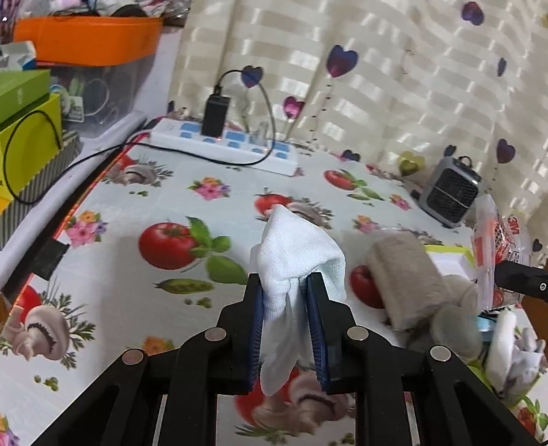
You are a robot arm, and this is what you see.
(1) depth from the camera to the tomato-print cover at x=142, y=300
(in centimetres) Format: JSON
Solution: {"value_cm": 22.2}
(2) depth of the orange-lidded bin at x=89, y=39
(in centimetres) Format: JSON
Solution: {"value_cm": 25.9}
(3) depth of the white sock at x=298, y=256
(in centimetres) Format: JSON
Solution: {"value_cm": 11.7}
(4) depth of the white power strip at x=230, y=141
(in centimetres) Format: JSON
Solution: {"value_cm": 44.8}
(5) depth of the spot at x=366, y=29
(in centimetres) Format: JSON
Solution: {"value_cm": 38.2}
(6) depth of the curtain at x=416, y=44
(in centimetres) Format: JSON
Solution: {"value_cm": 40.0}
